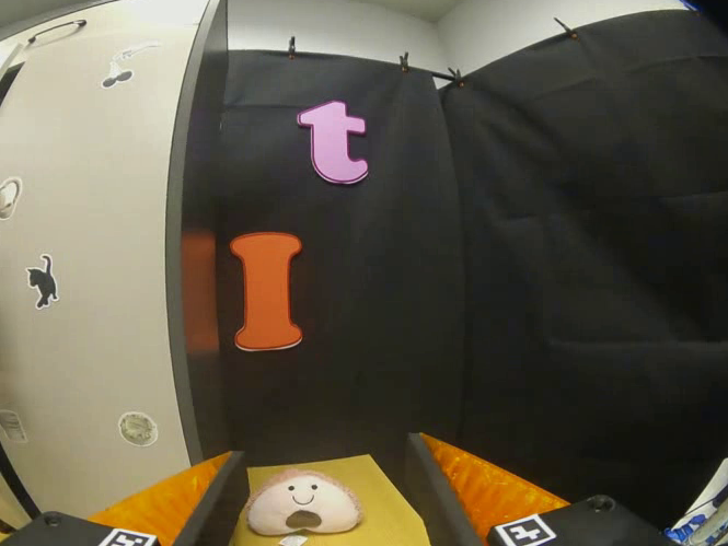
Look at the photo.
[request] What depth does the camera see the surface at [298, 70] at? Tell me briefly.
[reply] 897 millimeters.
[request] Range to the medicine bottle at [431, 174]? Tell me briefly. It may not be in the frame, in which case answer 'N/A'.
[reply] N/A
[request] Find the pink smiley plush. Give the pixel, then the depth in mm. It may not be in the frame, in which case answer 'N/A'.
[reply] [303, 503], 471 millimeters
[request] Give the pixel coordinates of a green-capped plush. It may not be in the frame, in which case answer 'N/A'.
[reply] N/A
